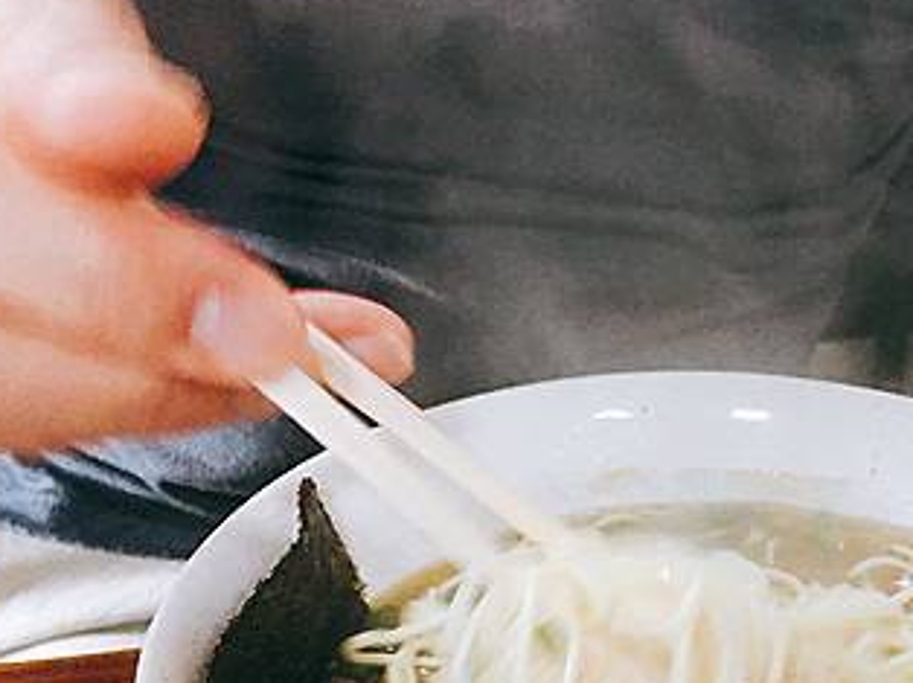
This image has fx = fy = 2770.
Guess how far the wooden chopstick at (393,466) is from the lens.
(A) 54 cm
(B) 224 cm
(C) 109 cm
A
